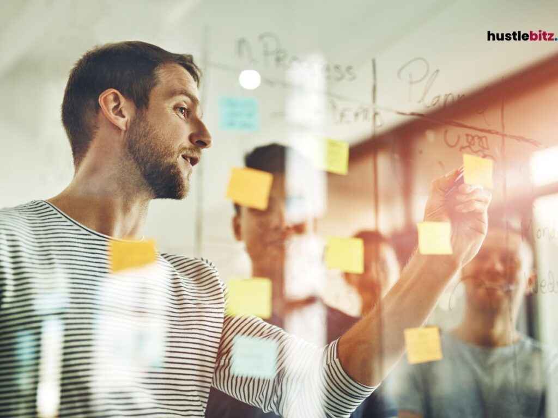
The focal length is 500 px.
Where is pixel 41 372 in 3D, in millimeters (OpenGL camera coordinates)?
(-415, -286, -874)

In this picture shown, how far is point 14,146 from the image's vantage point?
3.18 ft

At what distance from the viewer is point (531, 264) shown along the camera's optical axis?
1.43 metres

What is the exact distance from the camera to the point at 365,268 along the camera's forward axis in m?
1.28

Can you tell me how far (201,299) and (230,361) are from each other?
0.48 ft

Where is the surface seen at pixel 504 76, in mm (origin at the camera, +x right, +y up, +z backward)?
(641, 377, -1422)

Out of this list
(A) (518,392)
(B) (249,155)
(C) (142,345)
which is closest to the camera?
(C) (142,345)

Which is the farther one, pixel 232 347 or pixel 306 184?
pixel 306 184

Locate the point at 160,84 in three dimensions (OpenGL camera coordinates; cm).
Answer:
(-24, 26, -103)

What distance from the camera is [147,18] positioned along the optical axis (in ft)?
3.55

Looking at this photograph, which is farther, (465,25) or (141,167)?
(465,25)

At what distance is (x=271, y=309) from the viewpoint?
1141 mm

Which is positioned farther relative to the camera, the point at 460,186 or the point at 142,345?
the point at 460,186

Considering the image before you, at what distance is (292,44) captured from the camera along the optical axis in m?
1.25

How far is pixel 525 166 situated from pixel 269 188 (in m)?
0.77

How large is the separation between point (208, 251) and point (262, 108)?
0.36 m

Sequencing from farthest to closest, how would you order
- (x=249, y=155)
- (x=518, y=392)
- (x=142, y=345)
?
(x=518, y=392) > (x=249, y=155) > (x=142, y=345)

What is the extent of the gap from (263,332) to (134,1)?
2.53 feet

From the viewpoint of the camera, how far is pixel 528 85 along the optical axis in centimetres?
143

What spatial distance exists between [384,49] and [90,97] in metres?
0.77

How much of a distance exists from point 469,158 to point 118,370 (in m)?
1.02

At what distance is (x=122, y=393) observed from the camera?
92cm

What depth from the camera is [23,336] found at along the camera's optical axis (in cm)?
87
